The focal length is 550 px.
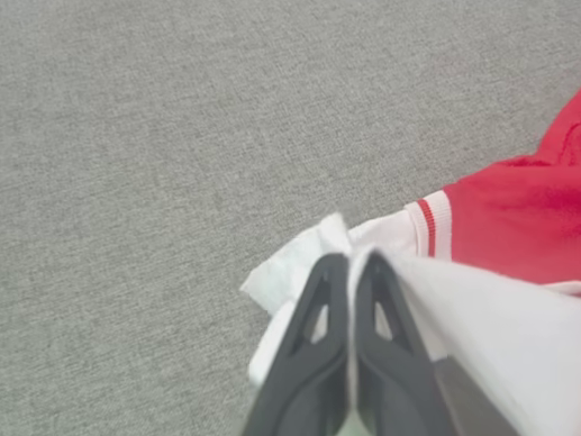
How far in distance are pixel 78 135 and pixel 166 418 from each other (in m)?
0.13

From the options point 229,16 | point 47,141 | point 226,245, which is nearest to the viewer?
point 226,245

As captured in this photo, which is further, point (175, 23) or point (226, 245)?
point (175, 23)

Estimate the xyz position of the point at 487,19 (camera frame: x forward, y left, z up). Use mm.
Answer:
(288, -107, 110)

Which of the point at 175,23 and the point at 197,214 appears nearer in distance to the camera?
the point at 197,214

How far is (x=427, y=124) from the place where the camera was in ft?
0.80

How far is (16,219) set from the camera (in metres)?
0.23

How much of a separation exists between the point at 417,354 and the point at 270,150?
172 millimetres

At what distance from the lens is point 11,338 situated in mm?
196

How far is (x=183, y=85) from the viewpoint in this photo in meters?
0.27

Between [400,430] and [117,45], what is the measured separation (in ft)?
0.89

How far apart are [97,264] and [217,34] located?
0.14 metres

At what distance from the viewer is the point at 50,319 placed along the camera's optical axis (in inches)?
7.83

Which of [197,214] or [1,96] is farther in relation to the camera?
[1,96]

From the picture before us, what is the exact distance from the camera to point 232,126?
0.813 ft

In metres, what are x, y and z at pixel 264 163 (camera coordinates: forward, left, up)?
(0.234, 0.010, 0.023)

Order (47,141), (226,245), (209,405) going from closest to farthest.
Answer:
1. (209,405)
2. (226,245)
3. (47,141)

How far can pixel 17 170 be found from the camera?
0.24 metres

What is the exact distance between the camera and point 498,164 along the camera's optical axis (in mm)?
218

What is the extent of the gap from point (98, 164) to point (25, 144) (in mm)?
36

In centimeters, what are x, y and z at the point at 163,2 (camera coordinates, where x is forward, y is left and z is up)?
(31.9, 7.0, 12.0)

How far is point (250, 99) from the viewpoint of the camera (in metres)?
0.26

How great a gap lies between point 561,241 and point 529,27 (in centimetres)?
14.5
